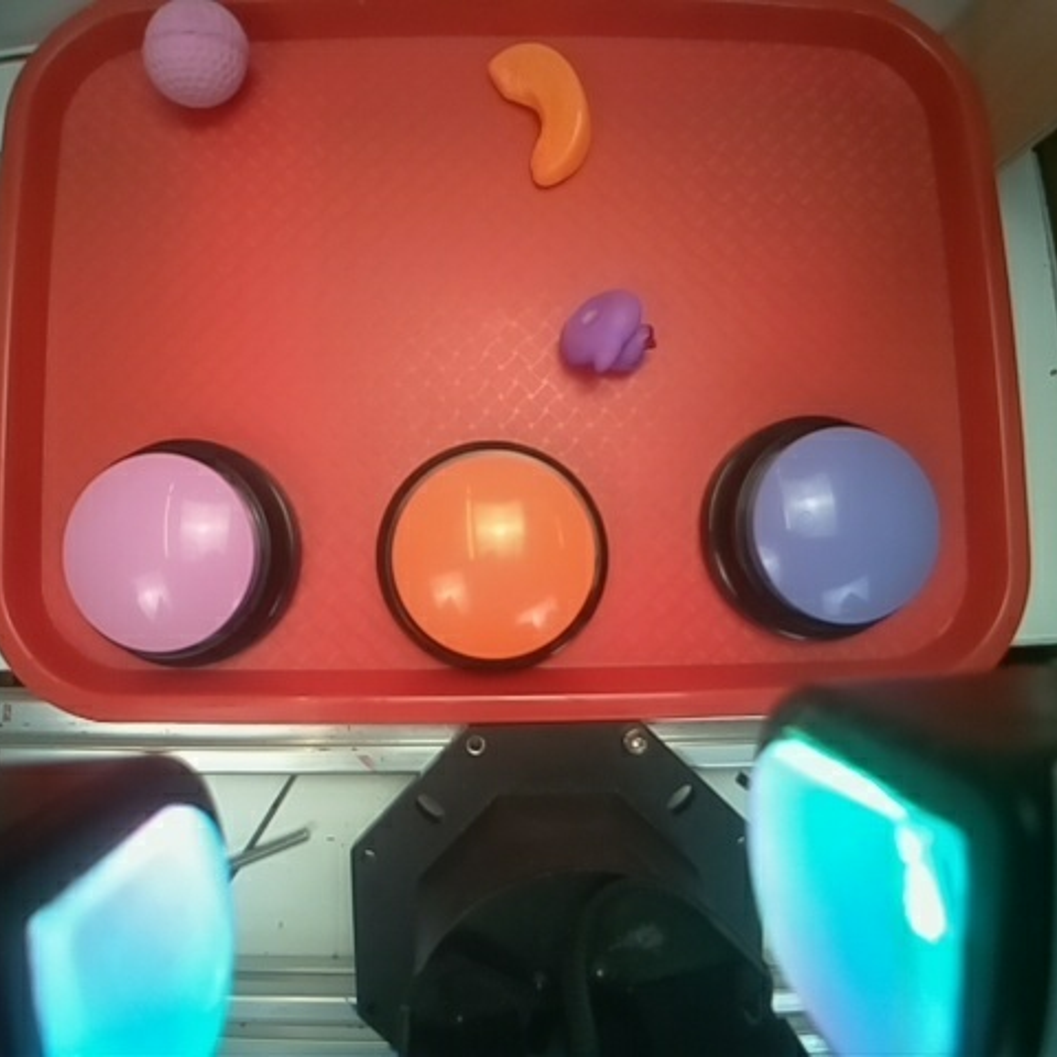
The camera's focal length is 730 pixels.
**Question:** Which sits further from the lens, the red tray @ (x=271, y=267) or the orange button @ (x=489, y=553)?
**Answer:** The red tray

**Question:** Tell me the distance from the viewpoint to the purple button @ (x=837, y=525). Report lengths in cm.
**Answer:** About 25.4 cm

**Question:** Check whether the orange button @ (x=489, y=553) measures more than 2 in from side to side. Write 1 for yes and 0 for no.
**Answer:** 1

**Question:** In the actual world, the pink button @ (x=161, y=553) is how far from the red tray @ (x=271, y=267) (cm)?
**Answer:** About 12.8 cm

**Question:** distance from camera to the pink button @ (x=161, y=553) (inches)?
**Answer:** About 9.8 in

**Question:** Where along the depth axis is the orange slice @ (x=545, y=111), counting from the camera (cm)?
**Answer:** About 28.8 cm

